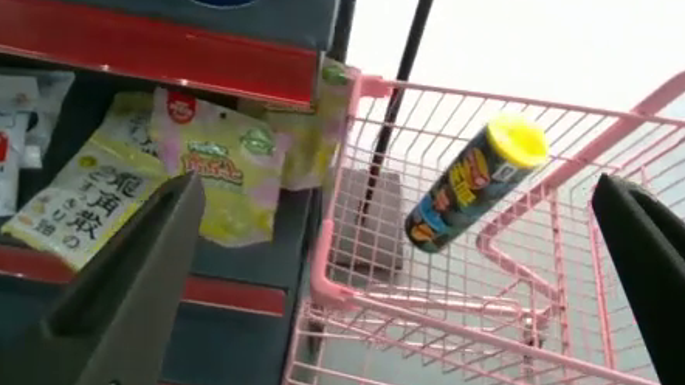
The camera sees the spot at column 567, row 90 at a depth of 194 cm.
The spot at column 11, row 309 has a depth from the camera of 102 cm.
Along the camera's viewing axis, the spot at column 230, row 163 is 62 cm out.
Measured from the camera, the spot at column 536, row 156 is 49 cm away.
